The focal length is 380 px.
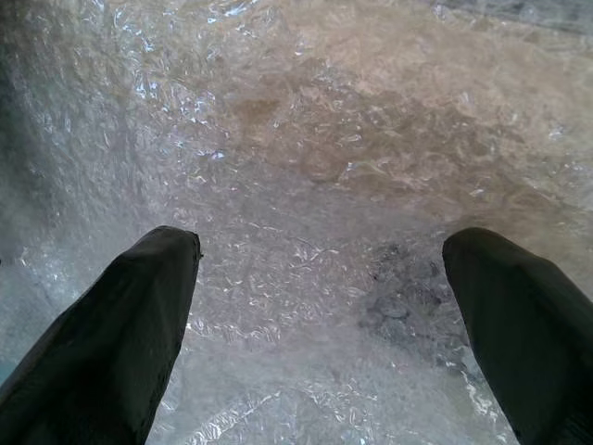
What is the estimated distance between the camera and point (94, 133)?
0.140m

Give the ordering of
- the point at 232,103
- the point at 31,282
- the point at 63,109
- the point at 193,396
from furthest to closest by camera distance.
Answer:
the point at 31,282 > the point at 193,396 > the point at 63,109 > the point at 232,103

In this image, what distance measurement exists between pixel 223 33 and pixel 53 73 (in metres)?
0.077

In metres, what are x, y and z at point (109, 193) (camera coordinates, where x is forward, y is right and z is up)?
(0.150, -0.074, 0.009)

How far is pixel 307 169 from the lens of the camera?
0.355 ft

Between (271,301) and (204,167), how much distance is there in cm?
5.3

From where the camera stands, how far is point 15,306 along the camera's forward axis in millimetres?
264

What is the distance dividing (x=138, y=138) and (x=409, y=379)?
0.124 m

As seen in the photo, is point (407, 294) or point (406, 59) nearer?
point (406, 59)

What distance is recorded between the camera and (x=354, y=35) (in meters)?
0.089

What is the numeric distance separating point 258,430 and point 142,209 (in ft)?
0.357

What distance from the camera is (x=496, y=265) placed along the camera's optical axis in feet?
0.245

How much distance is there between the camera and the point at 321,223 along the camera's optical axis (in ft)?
0.380

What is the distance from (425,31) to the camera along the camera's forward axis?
0.085 metres

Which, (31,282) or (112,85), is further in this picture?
(31,282)

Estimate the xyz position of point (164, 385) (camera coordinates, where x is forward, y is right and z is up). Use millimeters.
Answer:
(78, -27, -35)

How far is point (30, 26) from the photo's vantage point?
0.440ft

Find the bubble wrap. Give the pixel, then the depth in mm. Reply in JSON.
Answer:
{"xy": [316, 167], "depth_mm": 107}
